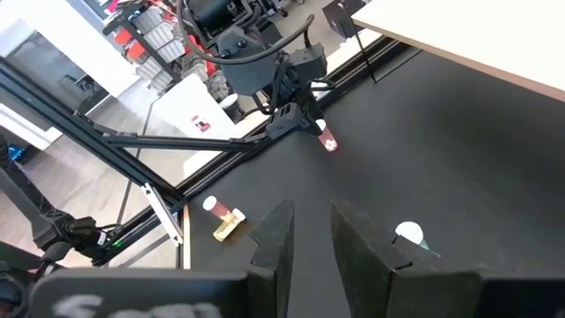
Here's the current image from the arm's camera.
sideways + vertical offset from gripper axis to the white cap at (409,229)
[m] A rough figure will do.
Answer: right by 0.12, then down by 0.12
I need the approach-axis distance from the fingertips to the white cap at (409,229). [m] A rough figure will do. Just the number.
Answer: 0.16
